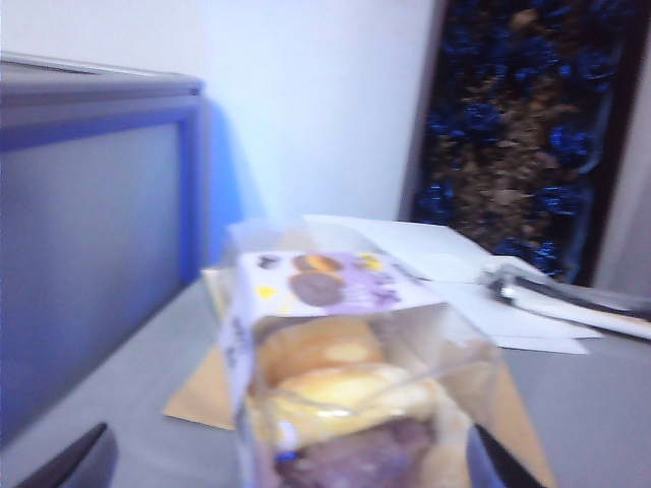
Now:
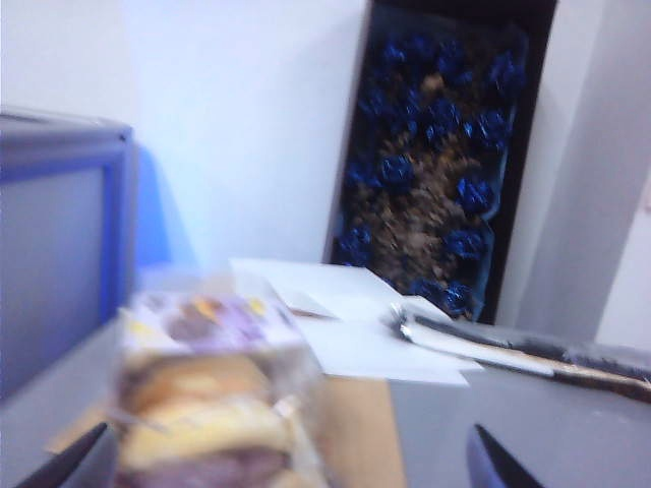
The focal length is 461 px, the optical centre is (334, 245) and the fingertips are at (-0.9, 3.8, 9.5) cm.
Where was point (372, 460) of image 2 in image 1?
[505, 434]
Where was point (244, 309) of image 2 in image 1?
[365, 266]
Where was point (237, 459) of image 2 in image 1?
[393, 435]
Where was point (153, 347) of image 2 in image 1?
[281, 310]
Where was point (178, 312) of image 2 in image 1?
[298, 272]
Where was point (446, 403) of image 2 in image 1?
[562, 373]
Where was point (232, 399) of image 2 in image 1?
[377, 368]
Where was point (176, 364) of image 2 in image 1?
[309, 329]
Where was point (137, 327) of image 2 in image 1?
[259, 289]
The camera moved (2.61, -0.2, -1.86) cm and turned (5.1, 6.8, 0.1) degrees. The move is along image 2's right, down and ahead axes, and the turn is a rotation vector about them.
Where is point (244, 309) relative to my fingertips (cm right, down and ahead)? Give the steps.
Same point in image 1: (365, 266)
Lens distortion: small
Without the rotation = (365, 266) rotated by (-5.1, -6.8, -0.1) degrees = (310, 307)
Parallax in x = 310 − 244 = 66 px
Pixels from centre = 310 − 334 = -24 px
Depth = (focal length × move right − pixels from centre × move ahead) ÷ parallax = (461 × 2.61 − (-24) × (-1.86)) ÷ 66 = (1203.21 − 44.64) ÷ 66 = 1158.57 ÷ 66 = 17.6 cm
Right of the camera = (x − centre x) × depth ÷ focal length = (244 − 334) × 17.6 ÷ 461 = -3.4 cm
Down from the camera = (y − centre y) × depth ÷ focal length = (309 − 245) × 17.6 ÷ 461 = 2.4 cm
Offset = (right, down, depth) − fingertips = (-3.4, 2.4, 17.6) − (-0.9, 3.8, 9.5) = (-2.5, -1.4, 8.1) cm
Between the fingers? no
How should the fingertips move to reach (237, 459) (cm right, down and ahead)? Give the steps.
Same point in image 1: (393, 435)
Lens distortion: small
Without the rotation = (393, 435) rotated by (-5.1, -6.8, -0.1) degrees = (340, 483)
Parallax in x = 340 − 237 = 103 px
Pixels from centre = 340 − 334 = 6 px
Depth = (focal length × move right − pixels from centre × move ahead) ÷ parallax = (461 × 2.61 − 6 × (-1.86)) ÷ 103 = (1203.21 − (-11.16)) ÷ 103 = 1214.37 ÷ 103 = 11.8 cm
Right of the camera = (x − centre x) × depth ÷ focal length = (237 − 334) × 11.8 ÷ 461 = -2.5 cm
Down from the camera = (y − centre y) × depth ÷ focal length = (459 − 245) × 11.8 ÷ 461 = 5.5 cm
Offset = (right, down, depth) − fingertips = (-2.5, 5.5, 11.8) − (-0.9, 3.8, 9.5) = (-1.6, 1.7, 2.3) cm
Between the fingers? no
